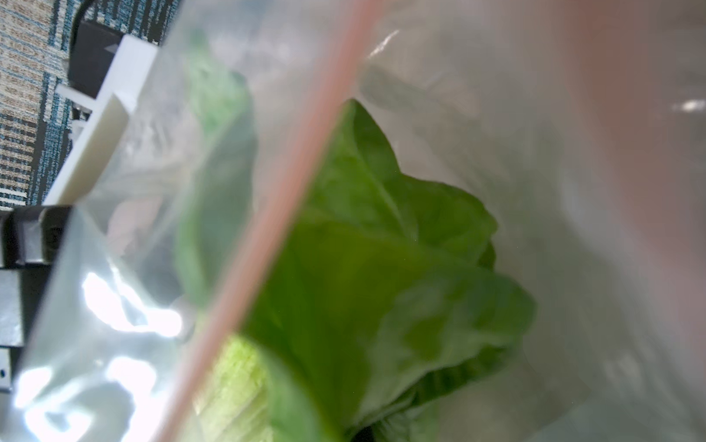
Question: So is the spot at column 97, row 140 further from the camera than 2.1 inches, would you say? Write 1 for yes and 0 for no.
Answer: 1

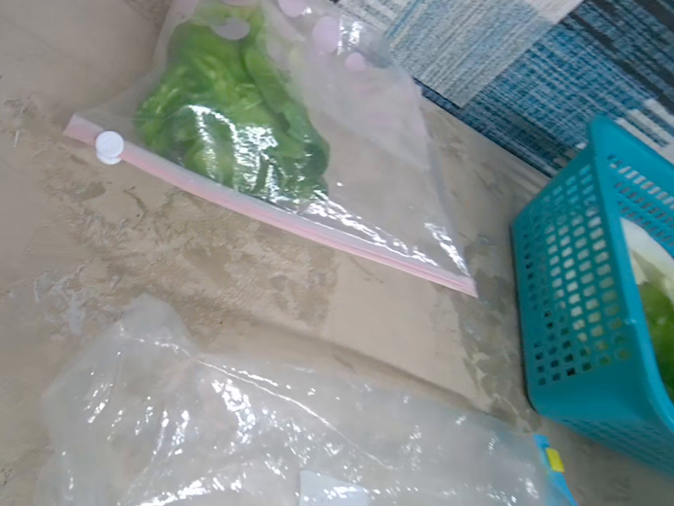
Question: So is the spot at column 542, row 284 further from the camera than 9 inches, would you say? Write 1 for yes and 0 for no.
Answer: 1

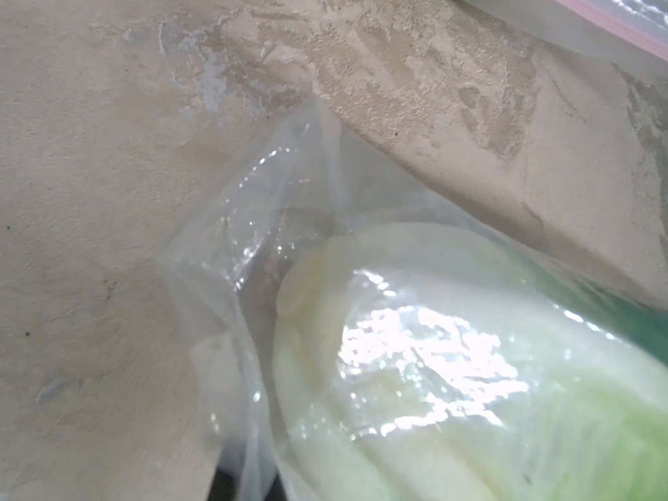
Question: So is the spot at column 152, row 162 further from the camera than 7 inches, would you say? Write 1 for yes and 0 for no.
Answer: 0

